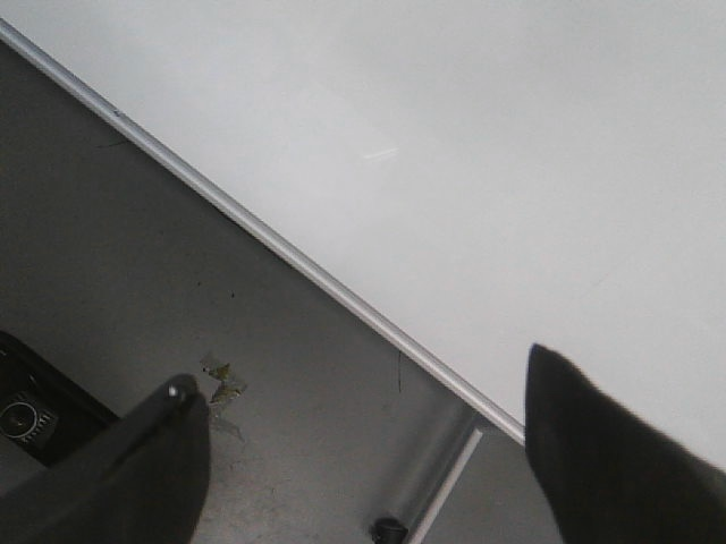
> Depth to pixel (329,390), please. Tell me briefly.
Pixel (329,390) appears at a camera distance of 1.09 meters.
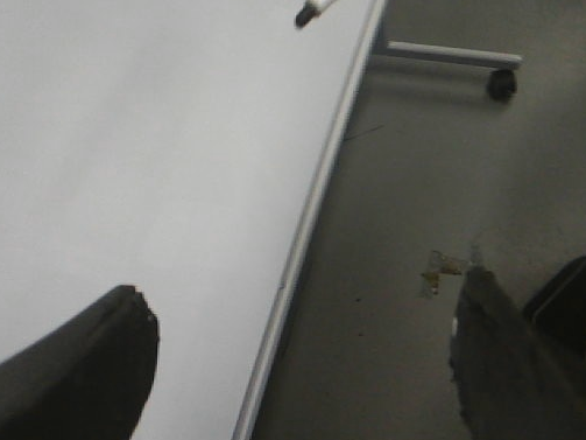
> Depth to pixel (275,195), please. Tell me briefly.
Pixel (275,195) appears at a camera distance of 0.47 meters.
